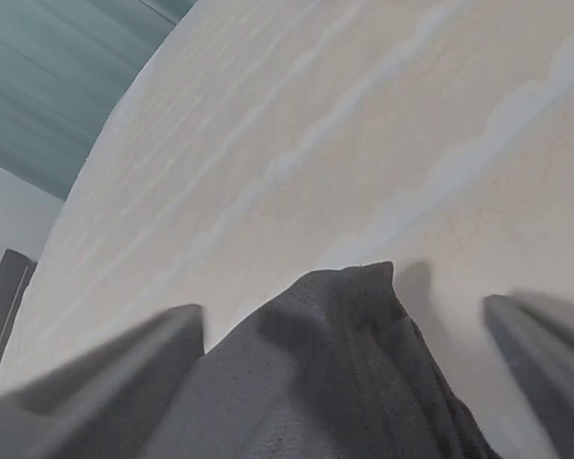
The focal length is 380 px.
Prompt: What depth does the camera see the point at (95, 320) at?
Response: 15.3 in from the camera.

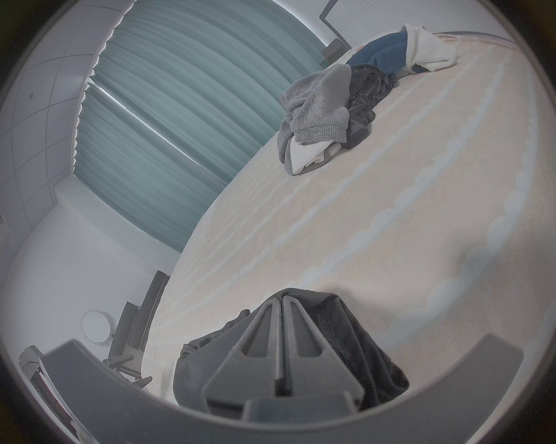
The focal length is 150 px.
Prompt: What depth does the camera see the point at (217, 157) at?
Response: 56.4 in from the camera.

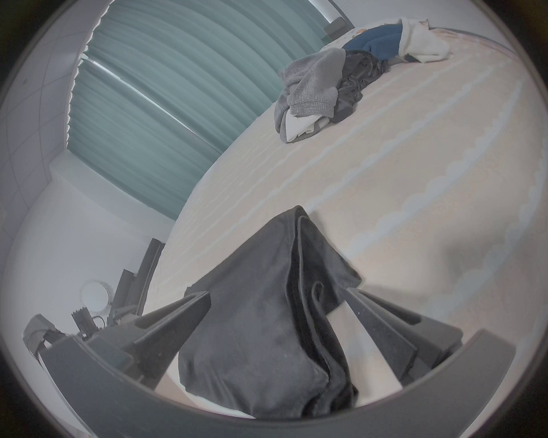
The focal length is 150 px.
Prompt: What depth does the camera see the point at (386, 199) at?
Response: 4.6 in from the camera.

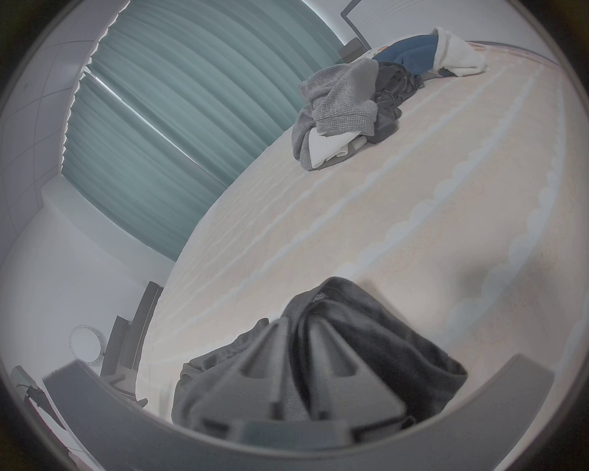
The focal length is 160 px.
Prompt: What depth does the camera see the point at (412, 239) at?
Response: 4.0 in from the camera.

